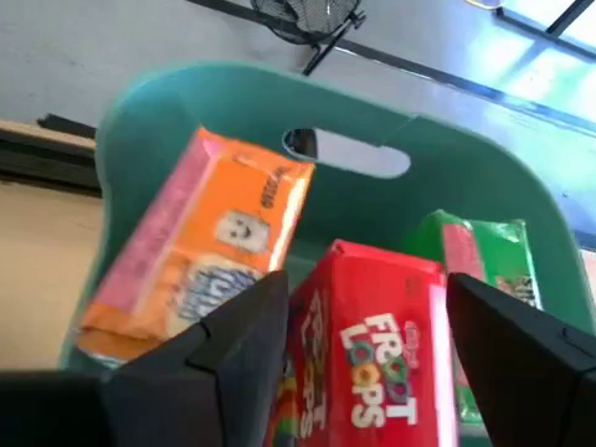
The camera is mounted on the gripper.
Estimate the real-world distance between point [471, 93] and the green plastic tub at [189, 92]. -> 1.913 m.
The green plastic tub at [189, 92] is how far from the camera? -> 0.146 m.
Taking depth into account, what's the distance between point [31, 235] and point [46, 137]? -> 0.052 m.
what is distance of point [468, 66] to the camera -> 1.856 m.
